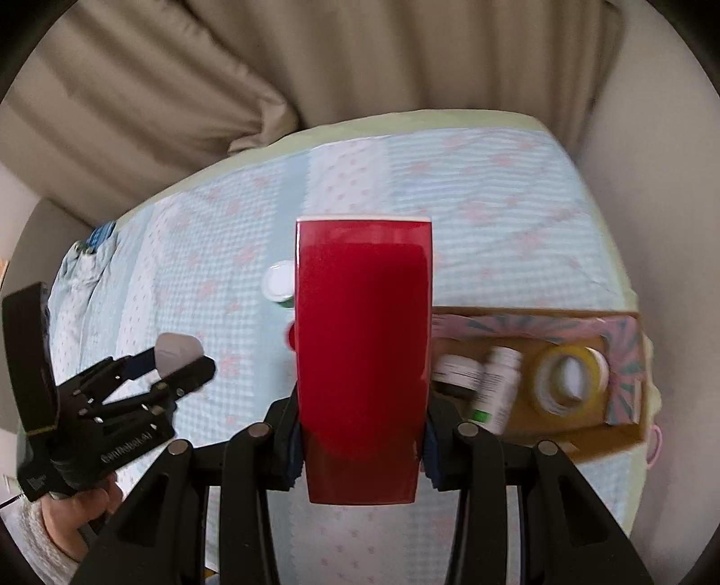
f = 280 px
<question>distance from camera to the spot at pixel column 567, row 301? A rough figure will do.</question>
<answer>13in</answer>
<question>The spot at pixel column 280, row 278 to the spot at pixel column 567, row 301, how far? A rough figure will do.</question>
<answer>17in</answer>
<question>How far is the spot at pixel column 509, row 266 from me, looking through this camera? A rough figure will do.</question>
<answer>14in</answer>
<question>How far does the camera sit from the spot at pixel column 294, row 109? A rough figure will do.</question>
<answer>23in</answer>
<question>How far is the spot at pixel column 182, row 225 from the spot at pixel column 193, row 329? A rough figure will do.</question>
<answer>13in</answer>
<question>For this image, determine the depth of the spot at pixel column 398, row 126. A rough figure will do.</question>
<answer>21in</answer>
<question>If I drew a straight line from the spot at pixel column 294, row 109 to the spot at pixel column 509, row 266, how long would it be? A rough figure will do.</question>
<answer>26in</answer>
